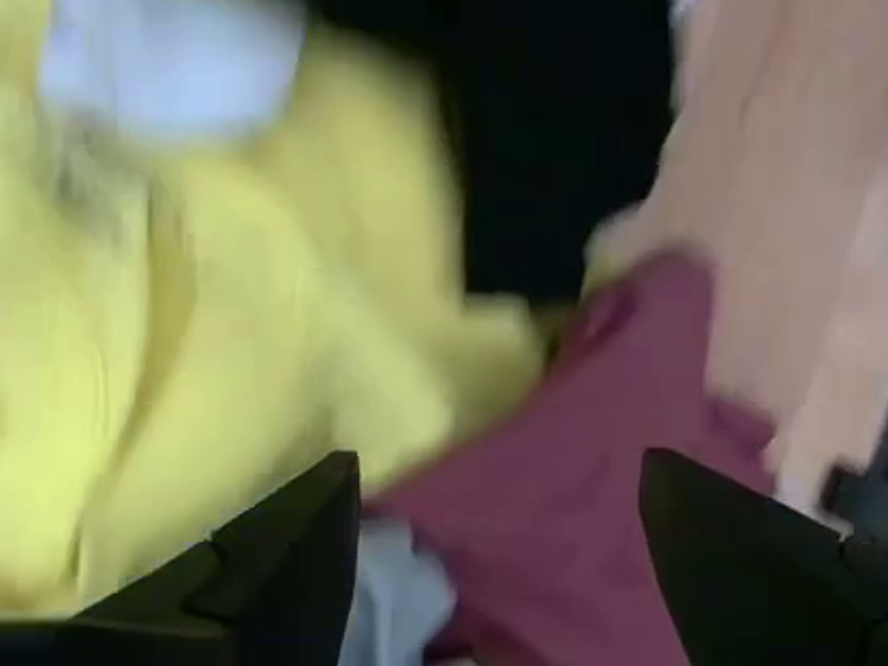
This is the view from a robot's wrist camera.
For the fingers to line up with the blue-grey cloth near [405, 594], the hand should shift 1.7 centimetres left.
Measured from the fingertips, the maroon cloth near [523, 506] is 7.0 centimetres away.
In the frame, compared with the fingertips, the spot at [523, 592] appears lower.
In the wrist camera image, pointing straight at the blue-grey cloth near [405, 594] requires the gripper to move down.
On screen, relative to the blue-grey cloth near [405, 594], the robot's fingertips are higher.
